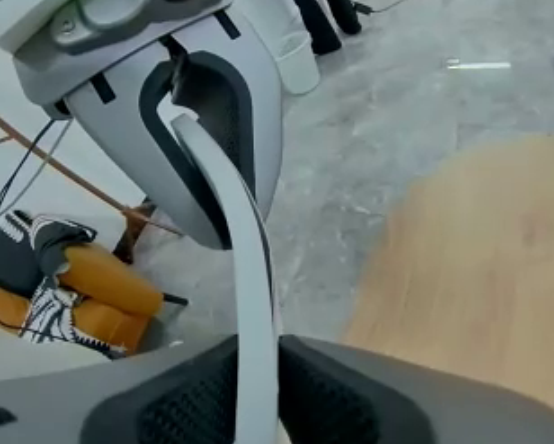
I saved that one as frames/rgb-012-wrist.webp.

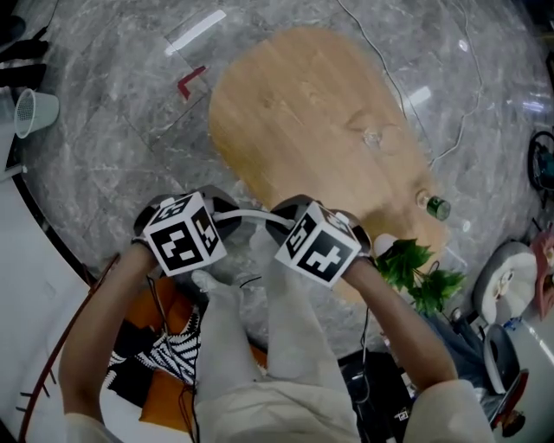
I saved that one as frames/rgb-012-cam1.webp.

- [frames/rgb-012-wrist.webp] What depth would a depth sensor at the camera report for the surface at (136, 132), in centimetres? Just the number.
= 10.0
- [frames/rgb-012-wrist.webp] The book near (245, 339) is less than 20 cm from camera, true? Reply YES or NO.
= YES
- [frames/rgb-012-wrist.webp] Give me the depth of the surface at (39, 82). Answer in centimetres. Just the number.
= 8.0
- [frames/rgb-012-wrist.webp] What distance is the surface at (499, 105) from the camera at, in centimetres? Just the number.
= 79.4
